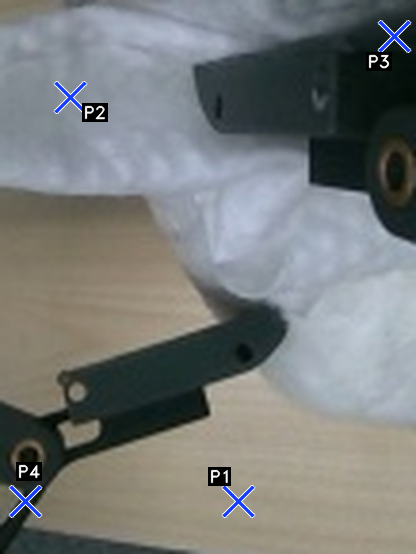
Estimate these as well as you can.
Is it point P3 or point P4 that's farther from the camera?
point P4
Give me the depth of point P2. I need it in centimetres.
10.4 centimetres
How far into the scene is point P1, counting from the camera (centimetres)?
28.2 centimetres
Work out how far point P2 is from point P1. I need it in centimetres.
20.2 centimetres
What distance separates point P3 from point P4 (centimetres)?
9.1 centimetres
